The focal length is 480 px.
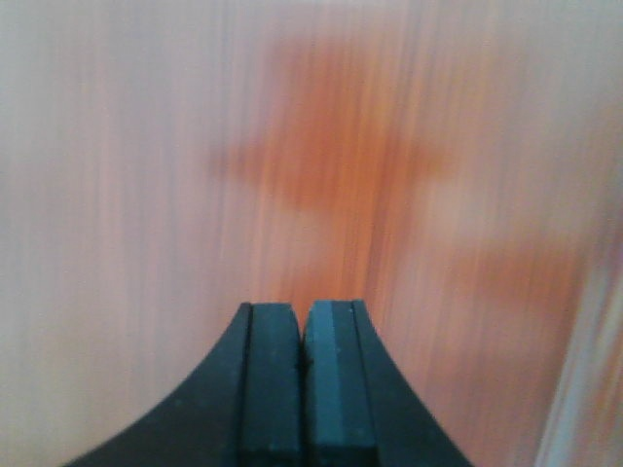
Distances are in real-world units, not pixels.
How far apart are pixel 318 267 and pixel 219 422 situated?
0.163 meters

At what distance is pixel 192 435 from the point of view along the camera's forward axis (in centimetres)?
6.6

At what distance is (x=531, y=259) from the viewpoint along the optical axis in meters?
0.220

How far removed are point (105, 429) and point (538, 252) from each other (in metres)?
0.244

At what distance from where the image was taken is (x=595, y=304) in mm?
223

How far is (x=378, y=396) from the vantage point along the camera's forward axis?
77 mm

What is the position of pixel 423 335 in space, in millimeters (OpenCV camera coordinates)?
(61, 61, 240)

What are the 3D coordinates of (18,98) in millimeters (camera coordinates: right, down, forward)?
(-119, -48, 205)

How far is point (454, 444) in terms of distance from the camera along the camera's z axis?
0.226 ft

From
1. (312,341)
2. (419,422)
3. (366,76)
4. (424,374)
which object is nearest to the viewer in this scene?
(419,422)

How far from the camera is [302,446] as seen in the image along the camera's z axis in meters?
0.071

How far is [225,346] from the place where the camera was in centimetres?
9.1

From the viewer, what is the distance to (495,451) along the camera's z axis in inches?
10.09

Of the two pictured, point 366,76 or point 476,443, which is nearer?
point 366,76

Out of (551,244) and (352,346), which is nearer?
(352,346)

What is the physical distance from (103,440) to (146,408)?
3.6 centimetres

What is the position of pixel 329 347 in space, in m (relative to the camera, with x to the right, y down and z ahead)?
(0.005, 0.025, 0.090)

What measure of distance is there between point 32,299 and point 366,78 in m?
0.195

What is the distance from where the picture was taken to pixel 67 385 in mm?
262

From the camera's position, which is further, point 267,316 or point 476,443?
point 476,443

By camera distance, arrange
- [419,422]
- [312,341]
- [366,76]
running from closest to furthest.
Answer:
[419,422] → [312,341] → [366,76]

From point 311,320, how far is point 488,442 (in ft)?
0.687

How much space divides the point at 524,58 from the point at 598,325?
12.9 centimetres
